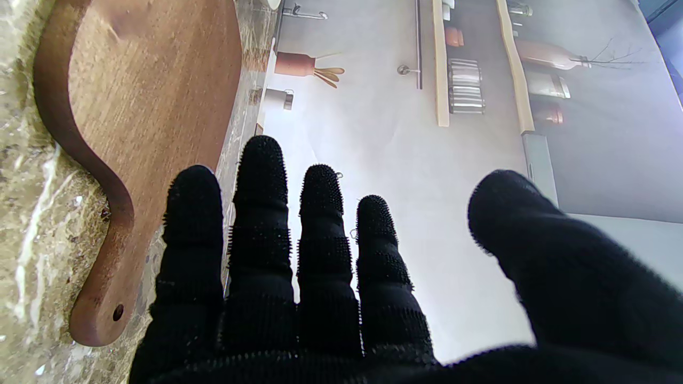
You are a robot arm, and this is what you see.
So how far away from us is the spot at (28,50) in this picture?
11.8 cm
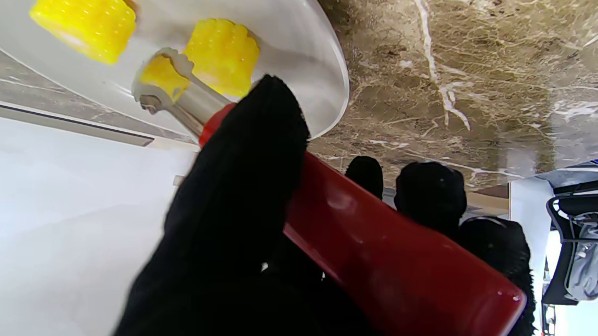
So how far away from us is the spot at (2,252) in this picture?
46.8 cm
